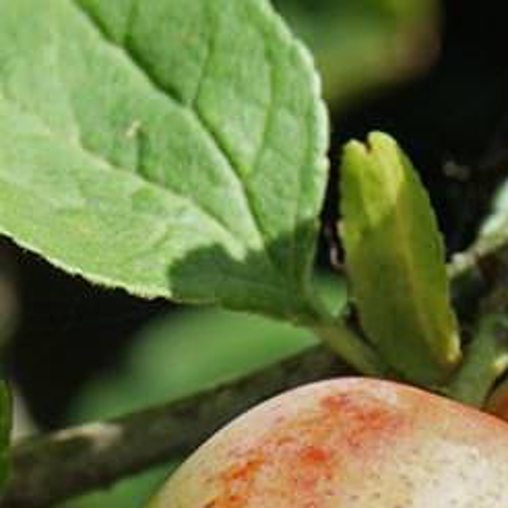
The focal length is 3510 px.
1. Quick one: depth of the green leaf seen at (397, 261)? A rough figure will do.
278 mm
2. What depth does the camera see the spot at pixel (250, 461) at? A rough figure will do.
258 mm
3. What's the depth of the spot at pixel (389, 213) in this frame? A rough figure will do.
279 mm
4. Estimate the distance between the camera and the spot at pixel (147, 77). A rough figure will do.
296 mm
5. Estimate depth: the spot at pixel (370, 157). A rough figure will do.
278 mm
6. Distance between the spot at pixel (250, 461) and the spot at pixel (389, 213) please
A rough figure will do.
31 mm
